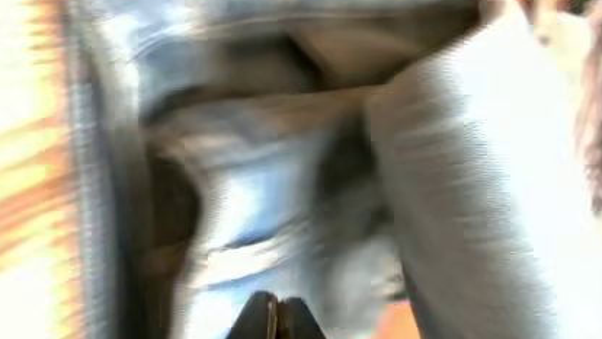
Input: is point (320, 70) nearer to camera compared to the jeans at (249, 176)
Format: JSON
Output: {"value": false}
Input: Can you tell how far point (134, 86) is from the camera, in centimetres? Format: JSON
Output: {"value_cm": 16.6}
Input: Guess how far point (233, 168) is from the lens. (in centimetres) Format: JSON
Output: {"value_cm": 15.6}
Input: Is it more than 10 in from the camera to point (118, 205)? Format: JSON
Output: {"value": false}
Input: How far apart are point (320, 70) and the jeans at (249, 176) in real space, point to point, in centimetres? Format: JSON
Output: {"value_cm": 7.8}
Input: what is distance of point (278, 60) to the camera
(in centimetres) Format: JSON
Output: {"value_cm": 21.1}
